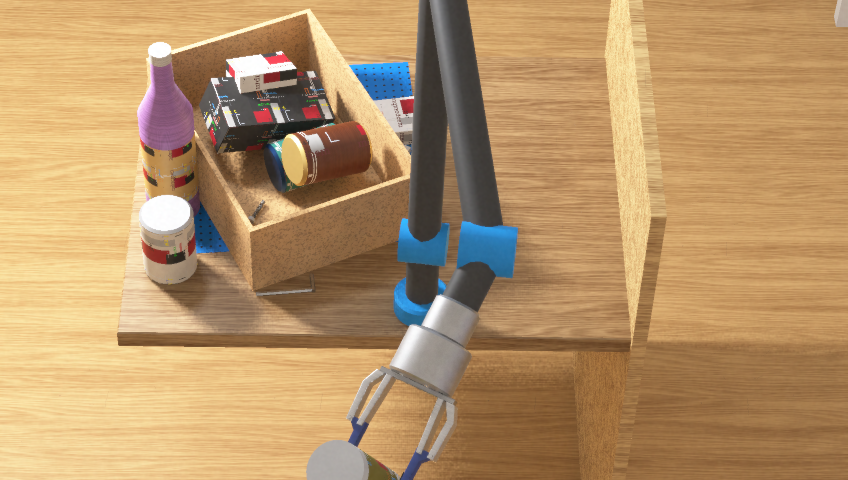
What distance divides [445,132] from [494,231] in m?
0.363

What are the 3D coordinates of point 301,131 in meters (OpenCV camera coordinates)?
(-0.178, -0.158, 3.100)

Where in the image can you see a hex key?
(291, 290)

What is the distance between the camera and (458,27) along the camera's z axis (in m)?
2.491

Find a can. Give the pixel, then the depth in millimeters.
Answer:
(168, 239), 2887 millimeters

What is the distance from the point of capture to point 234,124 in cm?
302.6

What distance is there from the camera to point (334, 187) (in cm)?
309.0

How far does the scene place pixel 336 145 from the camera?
297.0 cm

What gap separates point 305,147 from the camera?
2950 mm

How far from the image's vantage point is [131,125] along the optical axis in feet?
13.622

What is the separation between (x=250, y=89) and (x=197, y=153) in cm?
13.7

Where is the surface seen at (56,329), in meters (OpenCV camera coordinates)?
(-0.654, 0.159, 3.796)

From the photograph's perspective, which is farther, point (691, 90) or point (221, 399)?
point (691, 90)

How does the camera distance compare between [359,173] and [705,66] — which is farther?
[705,66]

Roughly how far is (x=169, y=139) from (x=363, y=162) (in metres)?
0.277

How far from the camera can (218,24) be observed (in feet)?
14.297

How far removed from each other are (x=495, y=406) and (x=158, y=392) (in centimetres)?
58.6

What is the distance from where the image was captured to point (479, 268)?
2374 mm

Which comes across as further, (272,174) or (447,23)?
(272,174)
